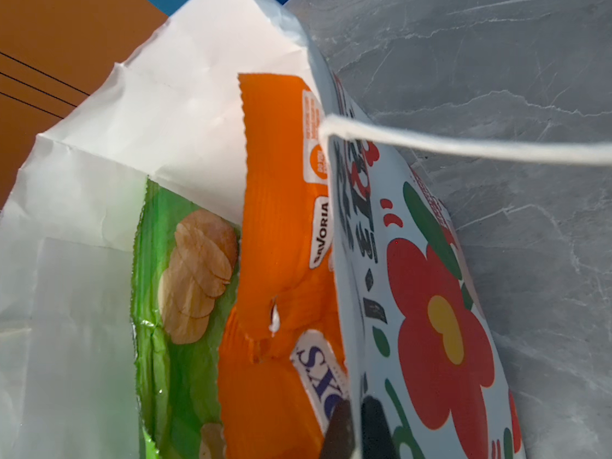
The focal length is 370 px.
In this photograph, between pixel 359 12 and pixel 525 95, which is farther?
pixel 359 12

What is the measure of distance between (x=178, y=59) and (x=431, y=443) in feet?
0.516

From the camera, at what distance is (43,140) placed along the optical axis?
194 mm

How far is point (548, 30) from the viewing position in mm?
293

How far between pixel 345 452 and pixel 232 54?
0.132 metres

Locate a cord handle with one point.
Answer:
[583,151]

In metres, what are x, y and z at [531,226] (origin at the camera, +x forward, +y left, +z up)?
(0.275, -0.183, 0.002)

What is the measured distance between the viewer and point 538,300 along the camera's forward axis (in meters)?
0.264

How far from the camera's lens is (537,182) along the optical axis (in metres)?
0.278

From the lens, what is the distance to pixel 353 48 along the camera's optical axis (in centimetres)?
43.5

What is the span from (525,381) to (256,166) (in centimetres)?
26.2

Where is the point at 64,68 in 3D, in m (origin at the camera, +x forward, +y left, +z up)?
(0.607, 0.362, 0.232)

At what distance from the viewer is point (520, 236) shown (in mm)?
279

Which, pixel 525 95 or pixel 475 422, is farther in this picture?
pixel 525 95

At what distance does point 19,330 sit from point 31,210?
0.052 meters

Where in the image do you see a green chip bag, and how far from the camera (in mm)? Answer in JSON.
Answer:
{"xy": [179, 345], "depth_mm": 197}

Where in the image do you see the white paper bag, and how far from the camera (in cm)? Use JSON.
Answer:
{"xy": [441, 334], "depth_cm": 14.4}

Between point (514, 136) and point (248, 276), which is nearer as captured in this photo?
point (248, 276)

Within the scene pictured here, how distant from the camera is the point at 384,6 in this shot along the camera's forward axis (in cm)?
41.7

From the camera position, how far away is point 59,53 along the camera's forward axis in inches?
22.99
